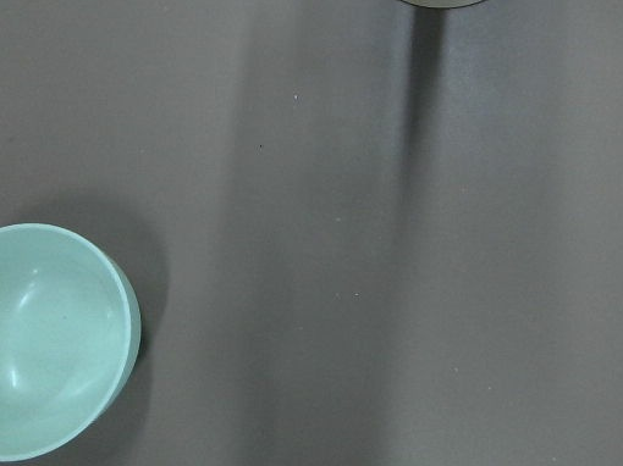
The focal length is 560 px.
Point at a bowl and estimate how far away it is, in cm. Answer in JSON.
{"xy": [69, 306], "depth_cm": 38.1}
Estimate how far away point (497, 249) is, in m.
0.388
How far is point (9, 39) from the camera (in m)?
0.425
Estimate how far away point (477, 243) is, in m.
0.389
